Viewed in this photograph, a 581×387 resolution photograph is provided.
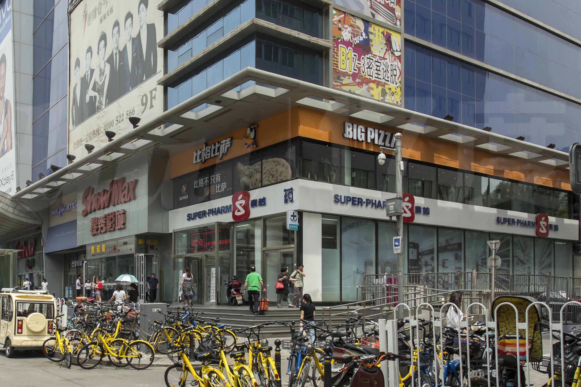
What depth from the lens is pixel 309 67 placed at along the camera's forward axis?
25030 millimetres

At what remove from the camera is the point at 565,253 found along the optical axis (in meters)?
37.8

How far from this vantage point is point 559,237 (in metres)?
36.9

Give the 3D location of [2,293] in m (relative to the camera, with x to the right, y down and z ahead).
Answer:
(-8.55, 2.99, 17.13)

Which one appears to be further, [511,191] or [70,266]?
[70,266]

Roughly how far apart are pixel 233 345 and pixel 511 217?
25.2 metres

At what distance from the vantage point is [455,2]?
32.3 meters

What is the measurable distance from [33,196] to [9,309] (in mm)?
27120

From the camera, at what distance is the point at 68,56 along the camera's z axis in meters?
39.9

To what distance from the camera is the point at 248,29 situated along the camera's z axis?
23601 mm

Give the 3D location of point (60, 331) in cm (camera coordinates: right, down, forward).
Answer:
(-600, 362, 1527)

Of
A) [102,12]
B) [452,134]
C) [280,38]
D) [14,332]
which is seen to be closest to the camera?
[14,332]

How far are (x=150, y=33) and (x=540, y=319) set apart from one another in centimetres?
2669

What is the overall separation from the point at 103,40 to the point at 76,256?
14949 millimetres

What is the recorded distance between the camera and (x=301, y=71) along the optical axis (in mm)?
24671

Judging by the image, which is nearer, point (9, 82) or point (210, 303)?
point (210, 303)

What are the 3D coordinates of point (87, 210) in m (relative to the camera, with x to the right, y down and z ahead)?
(-12.17, 1.04, 35.41)

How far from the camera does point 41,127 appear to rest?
4457 cm

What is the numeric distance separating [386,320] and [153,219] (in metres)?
22.7

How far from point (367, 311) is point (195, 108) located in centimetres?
1088

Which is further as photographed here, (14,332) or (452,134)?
(452,134)

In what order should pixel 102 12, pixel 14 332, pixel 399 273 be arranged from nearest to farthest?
pixel 14 332 → pixel 399 273 → pixel 102 12

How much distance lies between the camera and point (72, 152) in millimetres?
37795
